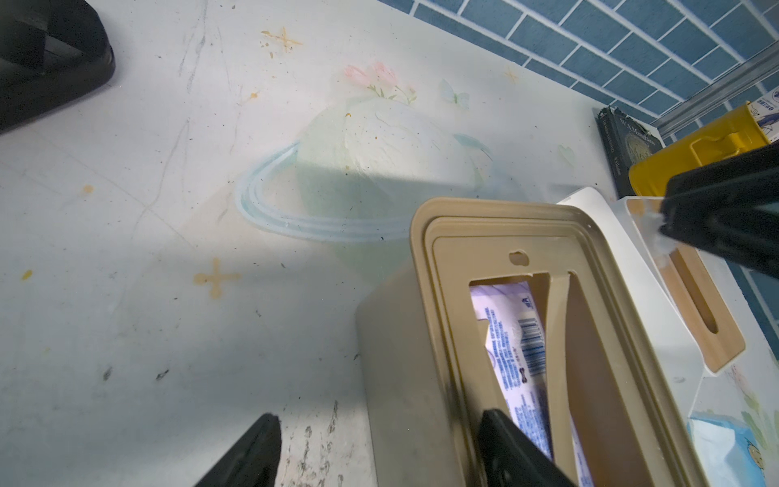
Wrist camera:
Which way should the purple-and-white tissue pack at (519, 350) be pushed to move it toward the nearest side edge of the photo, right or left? right
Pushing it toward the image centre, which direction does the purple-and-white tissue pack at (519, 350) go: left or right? left
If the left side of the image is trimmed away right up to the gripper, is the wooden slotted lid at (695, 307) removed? no
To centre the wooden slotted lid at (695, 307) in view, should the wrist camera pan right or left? right
